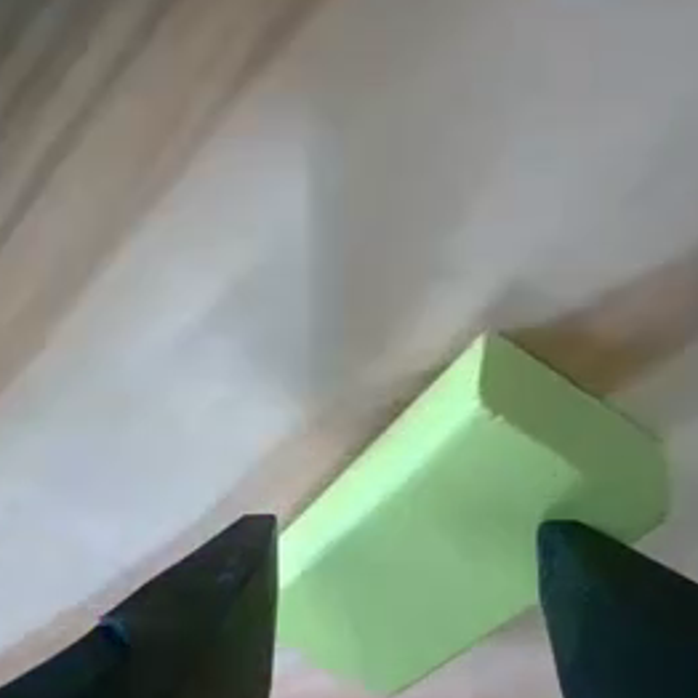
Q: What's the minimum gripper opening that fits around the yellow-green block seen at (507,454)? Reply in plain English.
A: Approximately 1.2 in.
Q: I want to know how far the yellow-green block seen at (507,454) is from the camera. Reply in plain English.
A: Around 4.0 in.
